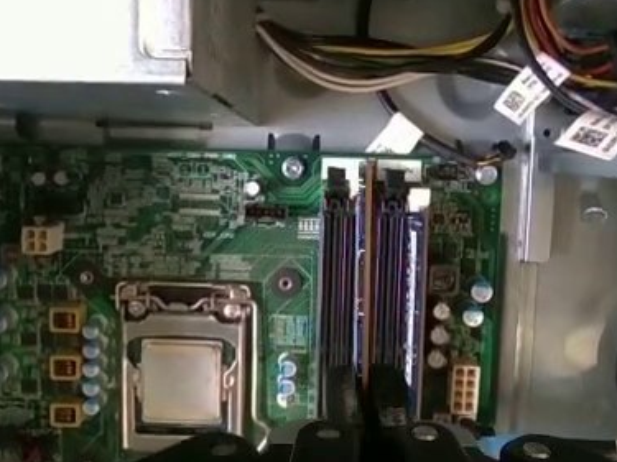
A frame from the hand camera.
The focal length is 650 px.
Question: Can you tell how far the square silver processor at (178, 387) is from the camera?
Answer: Around 24 centimeters.

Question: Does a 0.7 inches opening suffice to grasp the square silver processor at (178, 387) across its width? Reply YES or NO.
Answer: NO

